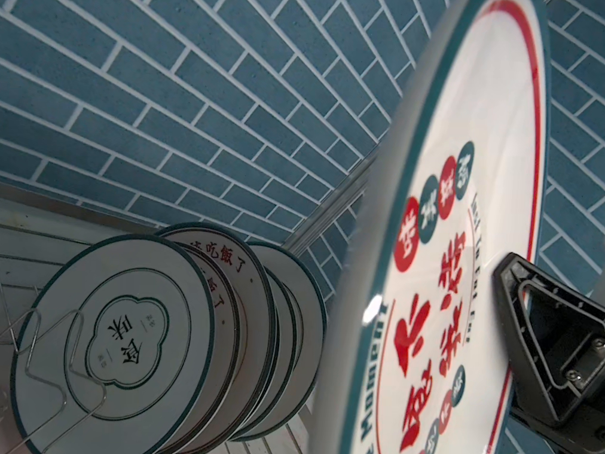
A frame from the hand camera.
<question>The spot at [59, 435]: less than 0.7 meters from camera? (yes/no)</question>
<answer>yes</answer>
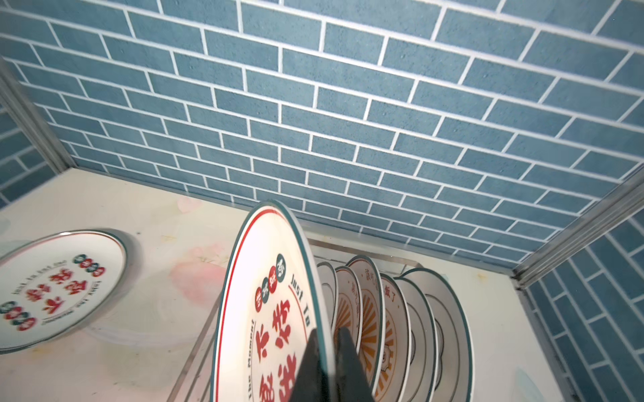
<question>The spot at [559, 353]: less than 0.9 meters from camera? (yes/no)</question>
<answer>yes</answer>
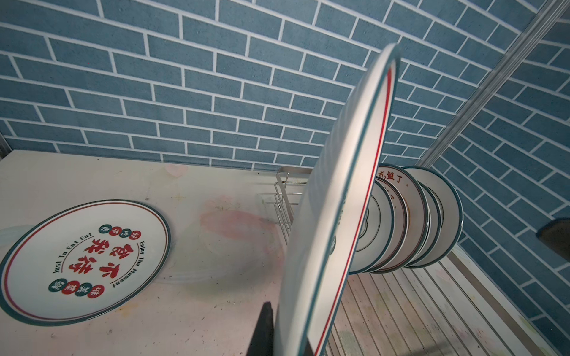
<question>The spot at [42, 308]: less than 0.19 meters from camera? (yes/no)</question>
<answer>no</answer>
